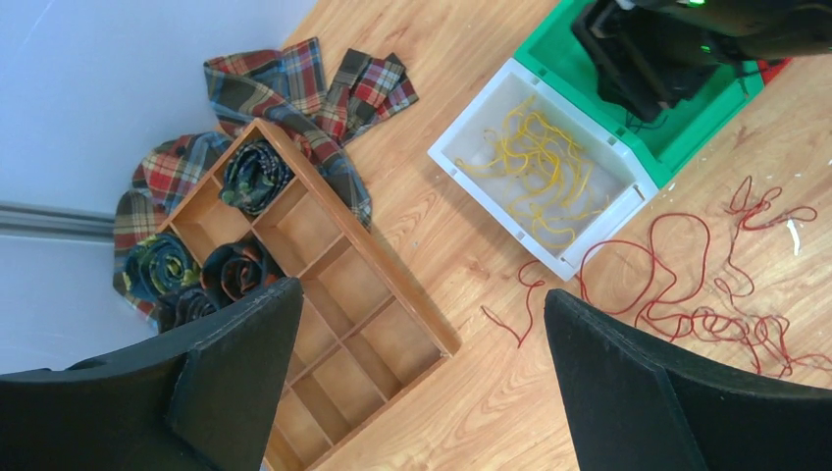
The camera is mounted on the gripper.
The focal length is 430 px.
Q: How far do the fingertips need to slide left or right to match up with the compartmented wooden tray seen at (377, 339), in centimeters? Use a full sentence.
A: Relative to the jaws, the side-to-side position of the compartmented wooden tray is 5.6 cm to the left.
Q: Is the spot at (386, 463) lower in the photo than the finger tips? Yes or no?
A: Yes.
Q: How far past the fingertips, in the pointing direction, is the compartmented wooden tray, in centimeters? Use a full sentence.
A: Along the tool axis, the compartmented wooden tray sits beyond the tool tip by 14.6 cm.
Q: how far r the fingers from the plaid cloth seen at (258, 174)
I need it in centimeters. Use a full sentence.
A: The gap between the jaw tips and the plaid cloth seen at (258, 174) is about 38.1 cm.
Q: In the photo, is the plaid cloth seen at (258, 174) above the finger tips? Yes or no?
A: Yes.
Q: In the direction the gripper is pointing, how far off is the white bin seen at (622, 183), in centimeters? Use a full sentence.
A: The fingertips would draw level with the white bin after a forward move of 23.2 cm.
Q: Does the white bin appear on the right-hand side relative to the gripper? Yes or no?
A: Yes
